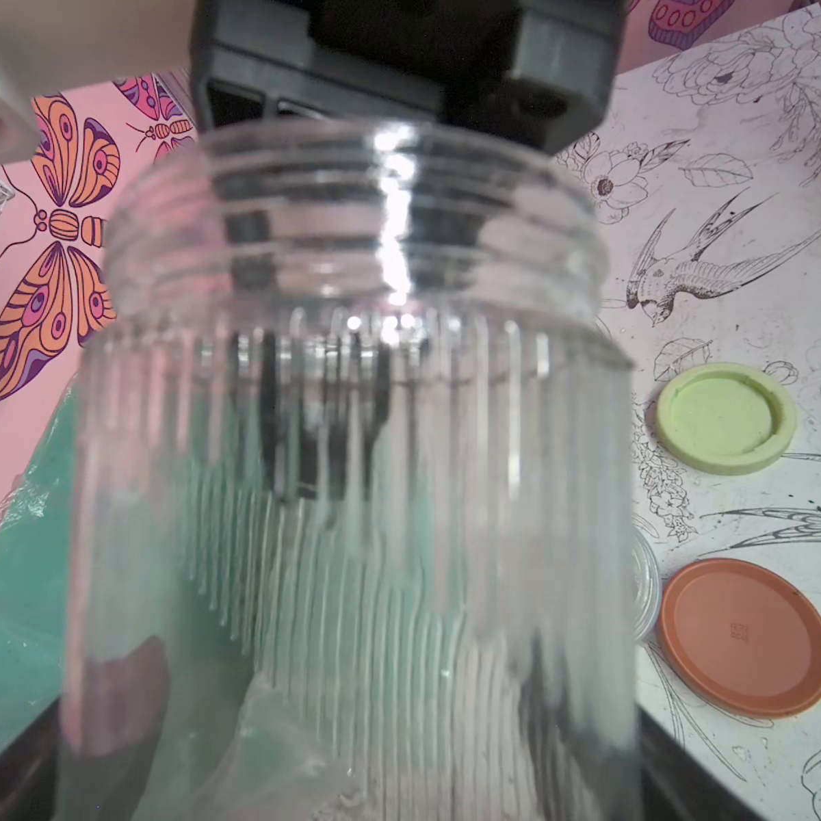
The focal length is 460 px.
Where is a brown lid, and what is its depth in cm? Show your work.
Pixel: (745, 634)
Opposite edges: (717, 703), (775, 574)
Apparent span = √((775 - 717)² + (703 - 574)²) = 141 px
Actual span ≈ 8.1 cm
Distance from the camera = focal length × actual span / apparent span = 460 × 8.1 / 141 = 26.4 cm
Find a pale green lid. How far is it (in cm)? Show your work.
Pixel: (726, 414)
Opposite edges: (726, 363), (726, 474)
Apparent span = 474 - 363 = 111 px
Actual span ≈ 8.0 cm
Distance from the camera = focal length × actual span / apparent span = 460 × 8.0 / 111 = 33.2 cm
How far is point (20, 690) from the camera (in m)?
0.235
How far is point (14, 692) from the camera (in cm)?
23.3
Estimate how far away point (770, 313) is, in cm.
36.3
